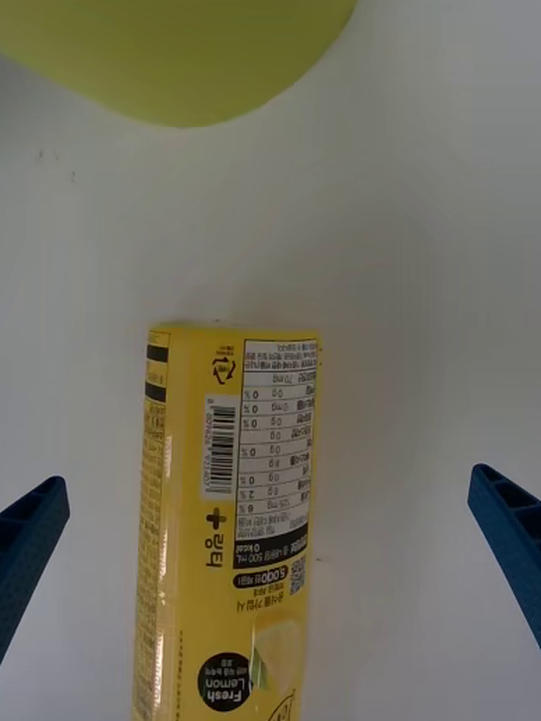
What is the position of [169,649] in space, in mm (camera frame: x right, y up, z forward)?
(-33, -93, 181)

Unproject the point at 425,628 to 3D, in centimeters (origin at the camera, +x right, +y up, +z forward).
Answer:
(6.1, -10.6, 22.1)

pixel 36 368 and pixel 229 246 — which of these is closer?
pixel 229 246

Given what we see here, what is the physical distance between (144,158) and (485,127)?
0.145 meters

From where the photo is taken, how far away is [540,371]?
0.205 metres

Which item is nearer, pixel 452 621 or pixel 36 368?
pixel 452 621

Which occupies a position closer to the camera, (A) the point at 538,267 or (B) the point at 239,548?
(B) the point at 239,548

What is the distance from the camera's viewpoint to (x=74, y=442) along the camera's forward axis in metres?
0.259

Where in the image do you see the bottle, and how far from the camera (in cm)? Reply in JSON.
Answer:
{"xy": [227, 537], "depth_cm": 17.6}

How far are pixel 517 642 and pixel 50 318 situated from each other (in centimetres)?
24.1

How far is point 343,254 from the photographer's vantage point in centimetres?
22.2

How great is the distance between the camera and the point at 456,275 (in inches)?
8.32

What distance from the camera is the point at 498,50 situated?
0.665 ft

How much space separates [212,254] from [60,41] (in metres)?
0.104

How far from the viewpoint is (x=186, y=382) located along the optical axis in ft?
0.572

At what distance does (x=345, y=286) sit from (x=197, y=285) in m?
0.065

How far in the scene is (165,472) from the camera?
18.0cm

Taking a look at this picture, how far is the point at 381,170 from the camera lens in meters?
0.217
